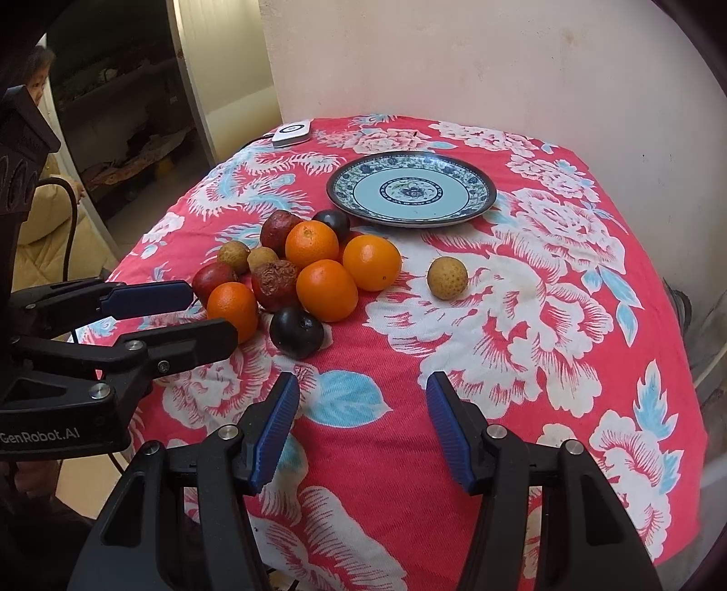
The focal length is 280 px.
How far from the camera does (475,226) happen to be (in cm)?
19.7

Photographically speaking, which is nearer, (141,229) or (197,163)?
(141,229)

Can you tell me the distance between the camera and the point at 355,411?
0.123m

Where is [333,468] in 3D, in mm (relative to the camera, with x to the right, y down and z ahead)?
(-14, 70, 106)

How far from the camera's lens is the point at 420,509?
0.299 ft

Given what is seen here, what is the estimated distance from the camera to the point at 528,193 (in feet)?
0.767

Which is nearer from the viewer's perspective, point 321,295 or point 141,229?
point 321,295

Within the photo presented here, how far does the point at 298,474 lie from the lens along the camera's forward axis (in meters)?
0.103

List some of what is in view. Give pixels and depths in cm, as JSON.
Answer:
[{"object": "plate", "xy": [411, 188], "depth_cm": 23.5}]

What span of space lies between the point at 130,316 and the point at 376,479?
0.152 metres

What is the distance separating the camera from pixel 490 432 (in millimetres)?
72

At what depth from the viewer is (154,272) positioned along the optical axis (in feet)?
0.669

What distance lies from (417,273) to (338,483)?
0.128 metres

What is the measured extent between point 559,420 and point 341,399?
110 mm

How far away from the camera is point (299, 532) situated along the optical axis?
3.40 inches

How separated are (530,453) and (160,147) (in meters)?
3.161

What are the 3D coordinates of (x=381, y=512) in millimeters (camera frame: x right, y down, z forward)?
(7, 85, 91)

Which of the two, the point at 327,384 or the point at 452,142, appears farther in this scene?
the point at 452,142
